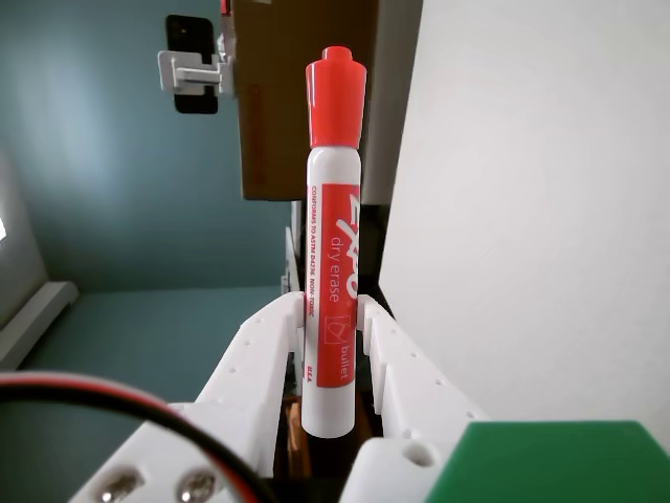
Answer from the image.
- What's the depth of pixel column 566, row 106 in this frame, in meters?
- 0.198 m
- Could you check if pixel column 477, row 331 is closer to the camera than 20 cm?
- no
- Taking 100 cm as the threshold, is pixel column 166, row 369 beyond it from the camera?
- yes
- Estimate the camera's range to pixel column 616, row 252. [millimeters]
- 171 mm
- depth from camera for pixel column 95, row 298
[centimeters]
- 239.1 cm
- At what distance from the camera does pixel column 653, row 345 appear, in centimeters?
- 15.5 cm
